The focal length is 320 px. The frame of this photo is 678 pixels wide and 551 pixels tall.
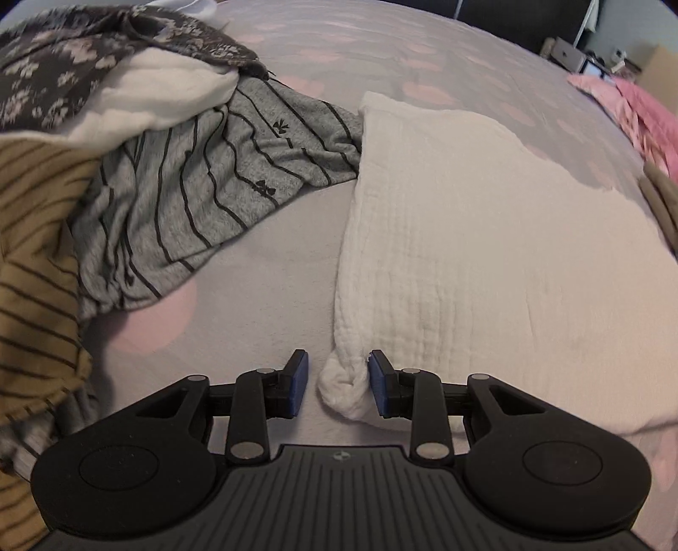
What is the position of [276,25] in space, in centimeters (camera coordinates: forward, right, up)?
(50.9, -13.9, 56.3)

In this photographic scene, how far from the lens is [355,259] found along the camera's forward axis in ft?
0.573

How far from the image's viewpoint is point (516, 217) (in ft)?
0.692

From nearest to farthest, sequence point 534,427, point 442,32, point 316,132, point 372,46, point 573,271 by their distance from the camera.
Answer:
1. point 534,427
2. point 573,271
3. point 316,132
4. point 372,46
5. point 442,32

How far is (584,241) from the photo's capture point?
23.6cm

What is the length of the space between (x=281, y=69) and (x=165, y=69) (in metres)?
0.211

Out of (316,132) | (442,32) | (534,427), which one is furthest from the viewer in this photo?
(442,32)

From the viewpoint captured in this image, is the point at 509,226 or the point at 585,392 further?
the point at 509,226

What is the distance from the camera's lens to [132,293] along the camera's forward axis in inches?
6.39

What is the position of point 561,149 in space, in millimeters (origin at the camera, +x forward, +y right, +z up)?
(379, 351, 214)

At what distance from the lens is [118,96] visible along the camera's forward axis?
152 millimetres

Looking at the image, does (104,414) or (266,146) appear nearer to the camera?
(104,414)

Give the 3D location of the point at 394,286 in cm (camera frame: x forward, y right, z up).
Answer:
(16.9, 2.9, -0.1)

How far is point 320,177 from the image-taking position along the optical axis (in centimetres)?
22.5

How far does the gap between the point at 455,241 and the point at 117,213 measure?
21.5cm

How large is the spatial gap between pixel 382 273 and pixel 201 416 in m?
0.121

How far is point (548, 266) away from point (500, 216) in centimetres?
5.2

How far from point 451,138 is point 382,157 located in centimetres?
9.0

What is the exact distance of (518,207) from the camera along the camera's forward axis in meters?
0.226

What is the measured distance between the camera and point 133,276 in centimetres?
16.6

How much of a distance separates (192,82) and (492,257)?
267 mm

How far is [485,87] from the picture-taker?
17.65 inches

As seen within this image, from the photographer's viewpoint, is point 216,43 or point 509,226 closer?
point 509,226
